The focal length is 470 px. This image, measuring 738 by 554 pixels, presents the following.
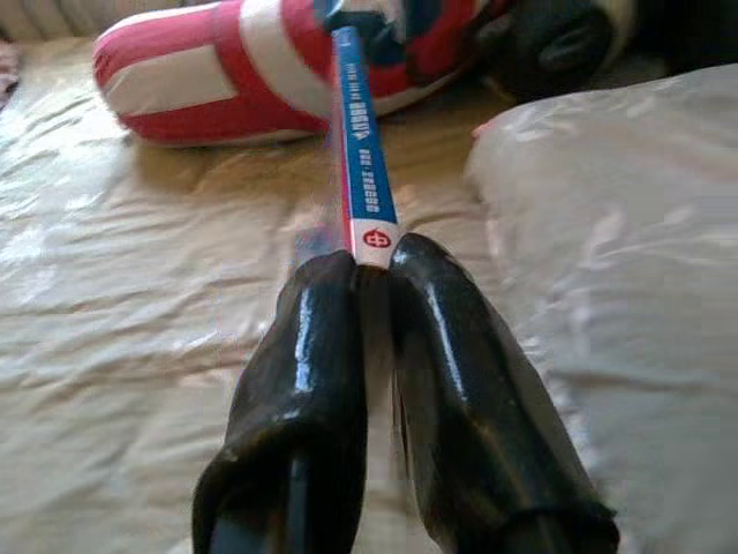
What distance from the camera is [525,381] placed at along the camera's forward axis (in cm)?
6.2

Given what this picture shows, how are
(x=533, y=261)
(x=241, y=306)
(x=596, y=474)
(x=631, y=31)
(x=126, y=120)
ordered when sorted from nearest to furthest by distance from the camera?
(x=596, y=474), (x=533, y=261), (x=241, y=306), (x=631, y=31), (x=126, y=120)

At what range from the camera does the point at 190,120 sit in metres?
0.712

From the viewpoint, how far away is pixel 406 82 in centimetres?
67.5

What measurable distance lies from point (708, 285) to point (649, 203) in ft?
0.319

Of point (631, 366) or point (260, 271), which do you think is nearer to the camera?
point (631, 366)

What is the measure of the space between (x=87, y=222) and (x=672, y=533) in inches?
29.92

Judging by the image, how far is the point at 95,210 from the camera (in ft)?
2.314

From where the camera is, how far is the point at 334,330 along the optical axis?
64 mm

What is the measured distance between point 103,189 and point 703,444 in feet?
2.688

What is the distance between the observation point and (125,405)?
45.5 cm

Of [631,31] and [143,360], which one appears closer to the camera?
[143,360]

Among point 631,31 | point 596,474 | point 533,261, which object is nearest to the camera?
point 596,474

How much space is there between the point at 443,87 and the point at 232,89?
1.102ft

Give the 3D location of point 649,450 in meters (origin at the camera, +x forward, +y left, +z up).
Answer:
(0.284, -0.179, -0.111)

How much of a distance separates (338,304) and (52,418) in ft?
1.672

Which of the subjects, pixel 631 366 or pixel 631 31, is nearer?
pixel 631 366

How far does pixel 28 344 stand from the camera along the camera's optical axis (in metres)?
0.527

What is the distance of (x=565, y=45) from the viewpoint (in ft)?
1.939

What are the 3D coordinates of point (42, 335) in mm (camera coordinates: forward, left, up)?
(534, 374, -73)

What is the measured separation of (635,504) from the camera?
0.280 meters

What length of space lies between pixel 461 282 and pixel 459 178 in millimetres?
592

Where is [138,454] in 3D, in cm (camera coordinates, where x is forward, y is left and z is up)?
(41.8, 20.5, -16.5)
